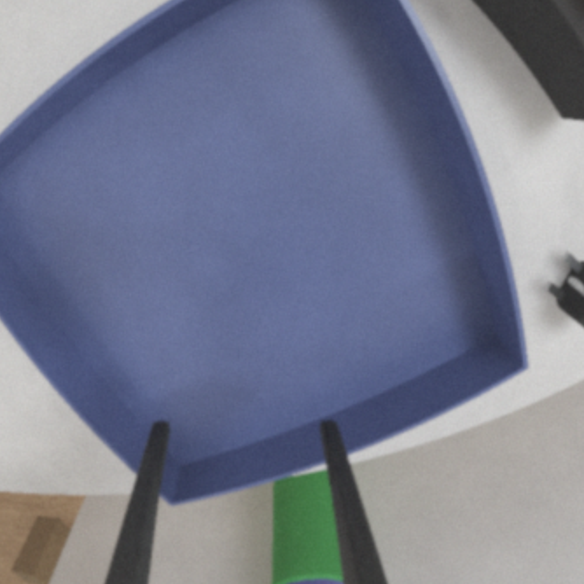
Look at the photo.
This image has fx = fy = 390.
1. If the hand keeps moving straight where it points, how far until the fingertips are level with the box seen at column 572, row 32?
Approx. 3.6 centimetres.
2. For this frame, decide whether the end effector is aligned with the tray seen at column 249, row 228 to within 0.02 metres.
no
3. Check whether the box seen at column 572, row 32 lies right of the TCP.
yes
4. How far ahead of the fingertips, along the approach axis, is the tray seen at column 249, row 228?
About 8.3 centimetres, forward only.
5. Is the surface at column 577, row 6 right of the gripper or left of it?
That's right.
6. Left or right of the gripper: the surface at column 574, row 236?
I'd say right.
